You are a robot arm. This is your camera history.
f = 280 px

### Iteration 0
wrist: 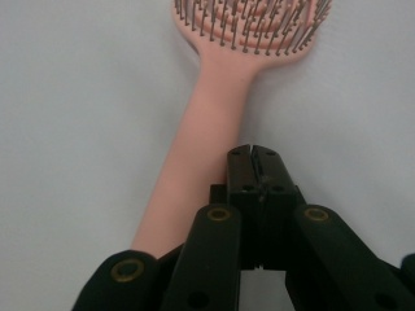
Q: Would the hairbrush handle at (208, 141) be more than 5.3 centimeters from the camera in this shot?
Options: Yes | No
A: Yes
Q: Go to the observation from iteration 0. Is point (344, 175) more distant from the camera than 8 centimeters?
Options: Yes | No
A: Yes

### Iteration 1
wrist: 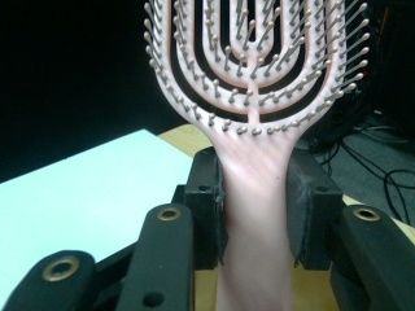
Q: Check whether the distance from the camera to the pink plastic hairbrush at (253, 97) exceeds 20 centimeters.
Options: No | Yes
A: No
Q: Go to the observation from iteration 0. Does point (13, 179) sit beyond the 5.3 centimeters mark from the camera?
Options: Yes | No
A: Yes
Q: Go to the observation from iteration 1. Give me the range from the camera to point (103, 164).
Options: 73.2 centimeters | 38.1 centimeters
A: 38.1 centimeters
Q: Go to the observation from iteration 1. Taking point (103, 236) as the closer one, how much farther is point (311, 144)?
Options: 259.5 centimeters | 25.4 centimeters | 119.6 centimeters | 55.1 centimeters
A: 119.6 centimeters
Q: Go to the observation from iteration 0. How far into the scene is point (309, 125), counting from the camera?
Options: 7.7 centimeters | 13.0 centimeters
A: 13.0 centimeters
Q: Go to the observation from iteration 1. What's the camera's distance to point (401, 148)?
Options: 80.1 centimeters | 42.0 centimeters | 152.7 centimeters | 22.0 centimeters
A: 152.7 centimeters
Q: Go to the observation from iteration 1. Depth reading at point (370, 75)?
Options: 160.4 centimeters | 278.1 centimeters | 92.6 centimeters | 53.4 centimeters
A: 160.4 centimeters
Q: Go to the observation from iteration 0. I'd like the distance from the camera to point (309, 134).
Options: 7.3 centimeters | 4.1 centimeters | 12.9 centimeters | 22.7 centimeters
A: 12.9 centimeters
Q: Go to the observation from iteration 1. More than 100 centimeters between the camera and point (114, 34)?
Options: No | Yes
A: No
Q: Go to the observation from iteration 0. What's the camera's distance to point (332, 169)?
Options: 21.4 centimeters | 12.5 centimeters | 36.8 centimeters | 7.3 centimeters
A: 12.5 centimeters
